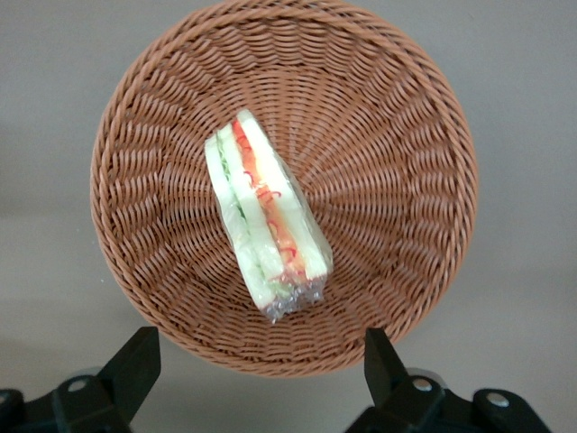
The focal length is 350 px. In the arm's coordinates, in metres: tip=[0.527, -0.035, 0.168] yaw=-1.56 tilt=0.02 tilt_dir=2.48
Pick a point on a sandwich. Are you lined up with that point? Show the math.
Sandwich: pixel (267, 216)
Where the gripper would land: (269, 304)
Error right in the image ≈ -0.003 m
Error up in the image ≈ 0.044 m
Image right, in the arm's axes = (cos(yaw), sin(yaw)) = (cos(-1.56), sin(-1.56)) = (0.011, -1.000)
Image up, in the arm's axes = (-sin(yaw), cos(yaw)) = (1.000, 0.011)
Move = error right × image right + error up × image up = -0.003 × (0.011, -1.000) + 0.044 × (1.000, 0.011) = (0.044, 0.003) m
New position = tip + move = (0.527, -0.035) + (0.044, 0.003) = (0.571, -0.032) m
Length of the move = √(0.044² + 0.003²) = 0.044 m
Lined up (within 0.02 m)? 0.044 ≥ 0.02, so no
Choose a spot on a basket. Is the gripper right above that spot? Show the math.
Basket: pixel (406, 118)
Where the gripper would land: (269, 304)
Error right in the image ≈ 0.104 m
Error up in the image ≈ 0.110 m
Image right, in the arm's axes = (cos(yaw), sin(yaw)) = (cos(-1.56), sin(-1.56)) = (0.011, -1.000)
Image up, in the arm's axes = (-sin(yaw), cos(yaw)) = (1.000, 0.011)
Move = error right × image right + error up × image up = 0.104 × (0.011, -1.000) + 0.110 × (1.000, 0.011) = (0.111, -0.103) m
New position = tip + move = (0.527, -0.035) + (0.111, -0.103) = (0.638, -0.138) m
Length of the move = √(0.111² + (-0.103)²) = 0.151 m
Lined up (within 0.02 m)? 0.151 ≥ 0.02, so no
